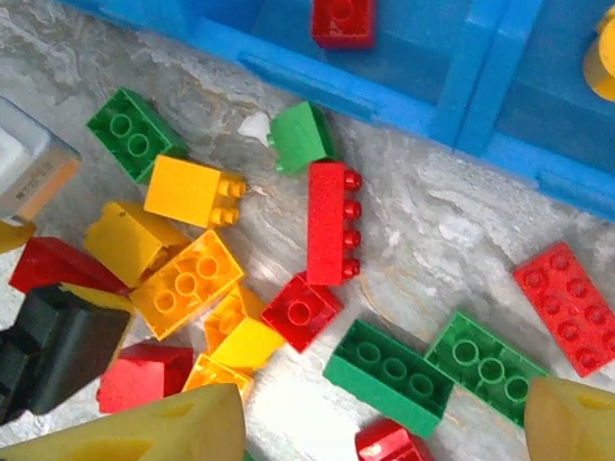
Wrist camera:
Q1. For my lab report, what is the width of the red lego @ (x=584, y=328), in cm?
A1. It measures about 3.1 cm.

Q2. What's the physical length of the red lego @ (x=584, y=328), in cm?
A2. Best guess, 6.4 cm.

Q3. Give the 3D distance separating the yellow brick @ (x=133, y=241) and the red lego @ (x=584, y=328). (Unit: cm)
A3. Roughly 24.3 cm.

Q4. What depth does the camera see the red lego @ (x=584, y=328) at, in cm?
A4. Estimated at 25.8 cm.

